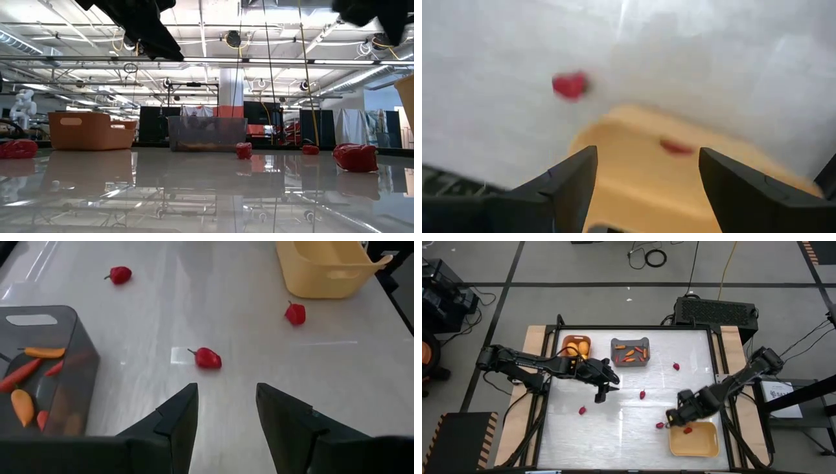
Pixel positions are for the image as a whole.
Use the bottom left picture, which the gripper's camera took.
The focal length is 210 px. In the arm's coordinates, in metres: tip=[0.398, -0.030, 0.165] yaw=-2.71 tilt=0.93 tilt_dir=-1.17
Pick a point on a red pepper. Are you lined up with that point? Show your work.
Red pepper: at (208, 357)
Spot straight below the gripper: (212, 451)
Gap right in the image: about -0.005 m
Gap up in the image: about 0.113 m
Image right, in the arm's axes = (cos(yaw), sin(yaw)) = (cos(-2.71), sin(-2.71)) = (-0.908, -0.418)
Image up, in the arm's axes = (-sin(yaw), cos(yaw)) = (0.418, -0.908)
Move = gap right * image right + gap up * image up = -0.005 * (-0.908, -0.418) + 0.113 * (0.418, -0.908) = (0.052, -0.101) m
Goal = tip + move = (0.398, -0.030) + (0.052, -0.101) = (0.450, -0.131) m
Distance to move = sqrt(0.052^2 + (-0.101)^2) = 0.114 m
Lined up (within 0.02 m)? 0.114 >= 0.02, so no
